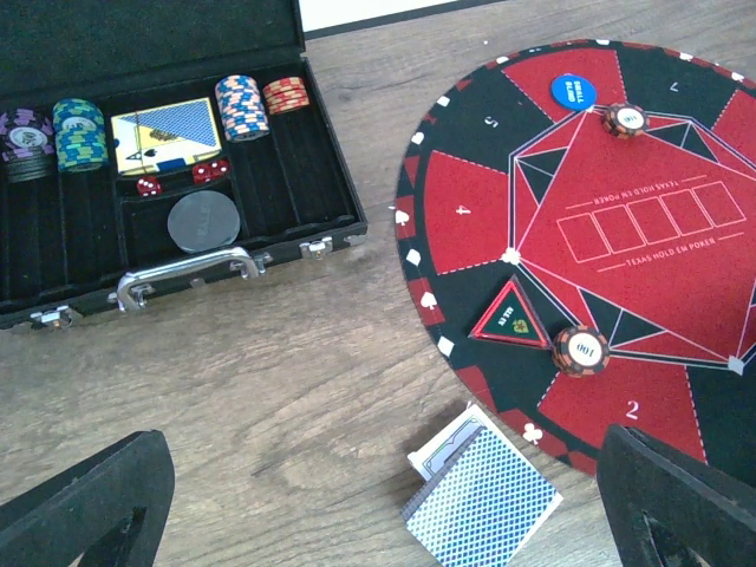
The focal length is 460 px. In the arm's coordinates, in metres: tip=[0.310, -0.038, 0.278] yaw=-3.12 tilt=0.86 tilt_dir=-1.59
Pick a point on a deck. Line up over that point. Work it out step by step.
Deck: at (482, 502)
Going straight down, the gripper lands at: (371, 484)
Error right in the picture ≈ 0.073 m
Error up in the picture ≈ -0.014 m
Picture right, in the arm's axes = (cos(yaw), sin(yaw)) = (cos(-3.12), sin(-3.12)) = (-1.000, -0.022)
Picture up, in the arm's axes = (-sin(yaw), cos(yaw)) = (0.022, -1.000)
Move = error right × picture right + error up × picture up = 0.073 × (-1.000, -0.022) + (-0.014) × (0.022, -1.000) = (-0.073, 0.012) m
New position = tip + move = (0.310, -0.038) + (-0.073, 0.012) = (0.237, -0.026) m
Length of the move = √((-0.073)² + 0.012²) = 0.074 m
Lined up before the move (within 0.02 m)? 0.074 ≥ 0.02, so no
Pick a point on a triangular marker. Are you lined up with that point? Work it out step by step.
Triangular marker: at (514, 317)
Going straight down, the gripper lands at: (371, 484)
Error right in the picture ≈ 0.121 m
Error up in the picture ≈ 0.128 m
Picture right, in the arm's axes = (cos(yaw), sin(yaw)) = (cos(-3.12), sin(-3.12)) = (-1.000, -0.022)
Picture up, in the arm's axes = (-sin(yaw), cos(yaw)) = (0.022, -1.000)
Move = error right × picture right + error up × picture up = 0.121 × (-1.000, -0.022) + 0.128 × (0.022, -1.000) = (-0.118, -0.131) m
New position = tip + move = (0.310, -0.038) + (-0.118, -0.131) = (0.192, -0.169) m
Length of the move = √((-0.118)² + (-0.131)²) = 0.176 m
Lined up (within 0.02 m)? 0.176 ≥ 0.02, so no
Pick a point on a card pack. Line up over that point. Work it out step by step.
Card pack: at (165, 128)
Going straight down, the gripper lands at: (371, 484)
Error right in the picture ≈ -0.190 m
Error up in the picture ≈ 0.304 m
Picture right, in the arm's axes = (cos(yaw), sin(yaw)) = (cos(-3.12), sin(-3.12)) = (-1.000, -0.022)
Picture up, in the arm's axes = (-sin(yaw), cos(yaw)) = (0.022, -1.000)
Move = error right × picture right + error up × picture up = -0.190 × (-1.000, -0.022) + 0.304 × (0.022, -1.000) = (0.197, -0.300) m
New position = tip + move = (0.310, -0.038) + (0.197, -0.300) = (0.507, -0.338) m
Length of the move = √(0.197² + (-0.300)²) = 0.359 m
Lined up before the move (within 0.02 m)? 0.359 ≥ 0.02, so no
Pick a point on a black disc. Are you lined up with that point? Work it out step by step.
Black disc: at (203, 221)
Going straight down, the gripper lands at: (371, 484)
Error right in the picture ≈ -0.145 m
Error up in the picture ≈ 0.210 m
Picture right, in the arm's axes = (cos(yaw), sin(yaw)) = (cos(-3.12), sin(-3.12)) = (-1.000, -0.022)
Picture up, in the arm's axes = (-sin(yaw), cos(yaw)) = (0.022, -1.000)
Move = error right × picture right + error up × picture up = -0.145 × (-1.000, -0.022) + 0.210 × (0.022, -1.000) = (0.150, -0.207) m
New position = tip + move = (0.310, -0.038) + (0.150, -0.207) = (0.460, -0.245) m
Length of the move = √(0.150² + (-0.207)²) = 0.256 m
Lined up (within 0.02 m)? 0.256 ≥ 0.02, so no
